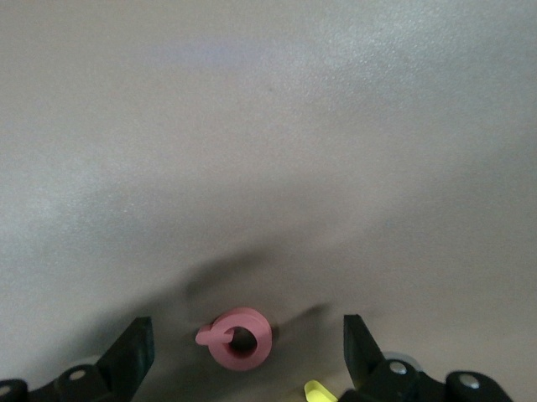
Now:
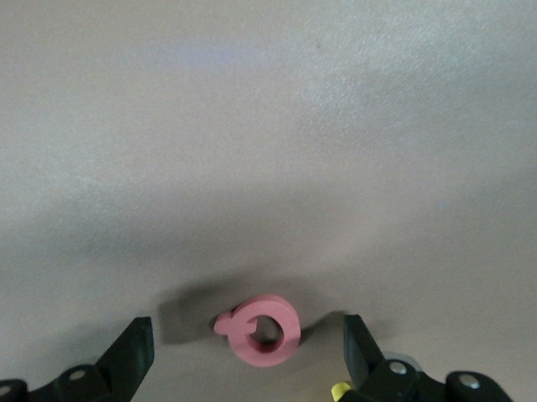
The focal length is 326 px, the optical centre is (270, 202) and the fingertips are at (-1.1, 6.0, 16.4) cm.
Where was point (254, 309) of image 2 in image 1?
[230, 322]
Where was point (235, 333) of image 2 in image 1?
[214, 343]
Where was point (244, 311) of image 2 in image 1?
[221, 324]
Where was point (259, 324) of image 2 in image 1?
[236, 334]
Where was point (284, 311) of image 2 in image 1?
[257, 324]
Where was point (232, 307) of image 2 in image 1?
[211, 320]
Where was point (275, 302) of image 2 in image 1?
[249, 315]
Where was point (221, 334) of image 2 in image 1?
[202, 344]
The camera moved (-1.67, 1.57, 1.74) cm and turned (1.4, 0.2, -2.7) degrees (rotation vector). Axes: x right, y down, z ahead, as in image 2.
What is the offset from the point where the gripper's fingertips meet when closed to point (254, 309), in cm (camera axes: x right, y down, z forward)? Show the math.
Match in image 1: (230, 322)
Lens distortion: small
Corrected for the turn = (230, 322) rotated by (-1.4, -0.2, 2.7) degrees = (223, 329)
Shift in x = 223 - 254 = -31 px
Pixels from centre = 223 - 270 = -47 px
Depth = (focal length · move right - pixels from centre · move ahead) / shift = (326 · (-1.67) - (-47) · 1.74) / (-31) = (-544.42 - (-81.78)) / (-31) = -462.64 / (-31) = 14.9 cm
Right of the camera = (x - centre x) · depth / focal length = (254 - 270) · 14.9 / 326 = -0.7 cm
Down from the camera = (y - centre y) · depth / focal length = (309 - 202) · 14.9 / 326 = 4.9 cm
From the fingertips = (right, down, depth) - fingertips = (-0.7, 4.9, 14.9) - (-1.1, 6.0, 16.4) = (0.4, -1.1, -1.5) cm
Would the fingertips close on that exact spot? maybe
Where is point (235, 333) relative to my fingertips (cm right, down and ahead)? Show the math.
Match in image 1: (214, 343)
Lens distortion: small
Corrected for the turn = (214, 343) rotated by (-1.4, -0.2, 2.7) degrees = (205, 350)
Shift in x = 205 - 235 = -30 px
Pixels from centre = 205 - 270 = -65 px
Depth = (focal length · move right - pixels from centre · move ahead) / shift = (326 · (-1.67) - (-65) · 1.74) / (-30) = (-544.42 - (-113.1)) / (-30) = -431.32 / (-30) = 14.4 cm
Right of the camera = (x - centre x) · depth / focal length = (235 - 270) · 14.4 / 326 = -1.5 cm
Down from the camera = (y - centre y) · depth / focal length = (333 - 202) · 14.4 / 326 = 5.8 cm
From the fingertips = (right, down, depth) - fingertips = (-1.5, 5.8, 14.4) - (-1.1, 6.0, 16.4) = (-0.4, -0.2, -2.0) cm
Would the fingertips close on that exact spot? yes
